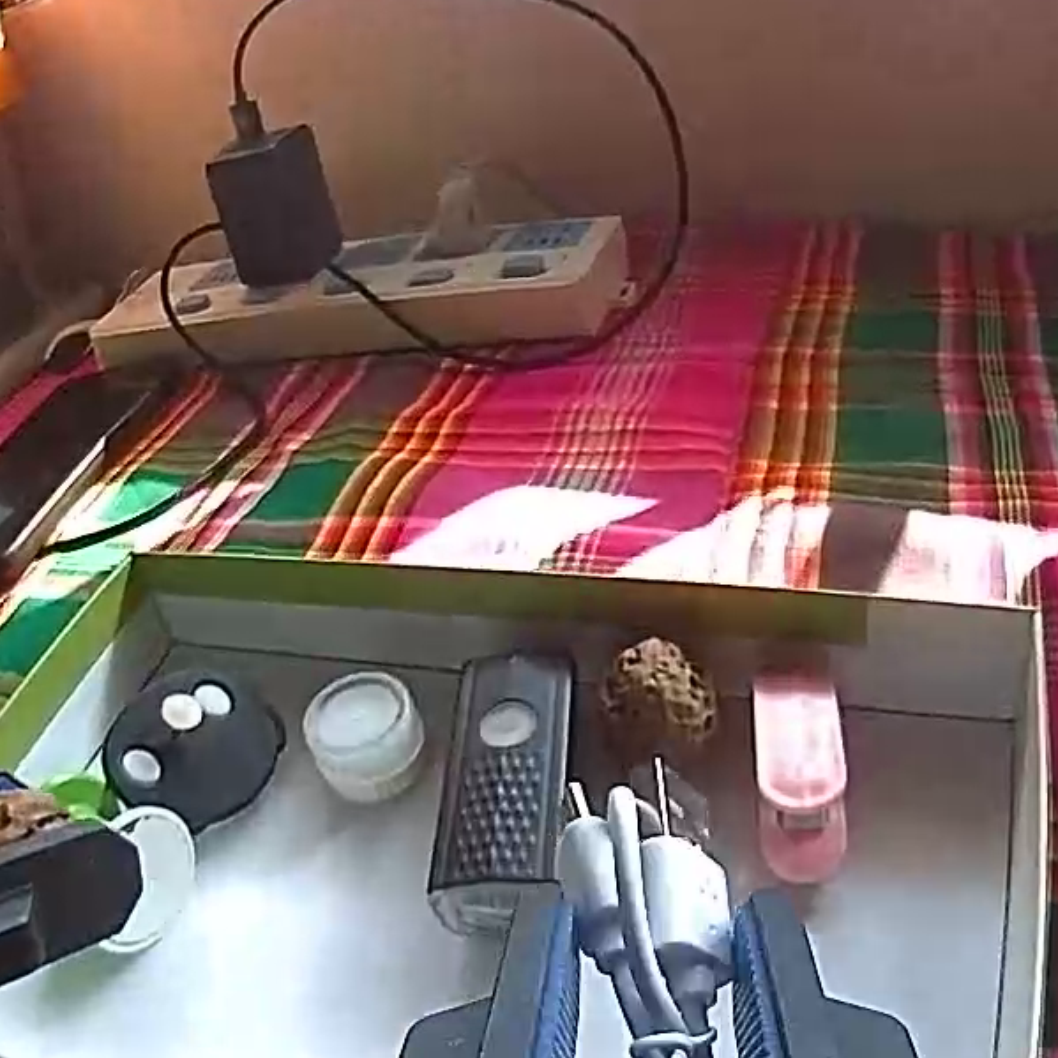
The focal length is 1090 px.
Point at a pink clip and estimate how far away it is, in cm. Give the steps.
Pixel: (792, 703)
Edge pixels: (795, 670), (806, 883)
Span in pixels = √((806 − 795)² + (883 − 670)²) = 213 px
True span ≈ 4.6 cm
Depth = focal length × true span / span in pixels = 1090 × 4.6 / 213 = 23.5 cm
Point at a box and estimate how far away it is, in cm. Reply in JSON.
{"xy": [272, 1007], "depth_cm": 21.2}
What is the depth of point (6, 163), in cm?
51.8
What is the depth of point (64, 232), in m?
0.576
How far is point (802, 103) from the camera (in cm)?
44.9
